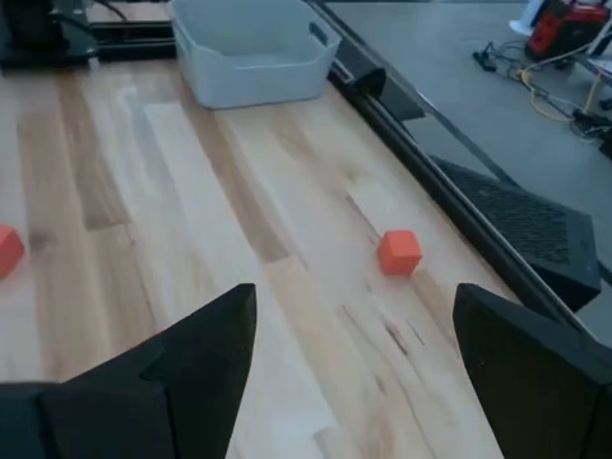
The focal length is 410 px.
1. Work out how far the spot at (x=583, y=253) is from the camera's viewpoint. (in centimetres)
Roughly 86.9 centimetres.
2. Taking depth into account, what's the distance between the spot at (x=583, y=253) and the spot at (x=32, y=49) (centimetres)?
Roughly 103.0 centimetres.
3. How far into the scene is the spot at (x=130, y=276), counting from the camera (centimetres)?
Roughly 35.1 centimetres.
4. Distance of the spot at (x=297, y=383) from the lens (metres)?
Roughly 0.314 metres.
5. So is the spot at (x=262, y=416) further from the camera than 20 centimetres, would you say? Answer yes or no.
Yes.
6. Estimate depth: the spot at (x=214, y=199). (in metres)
Roughly 0.425 metres.
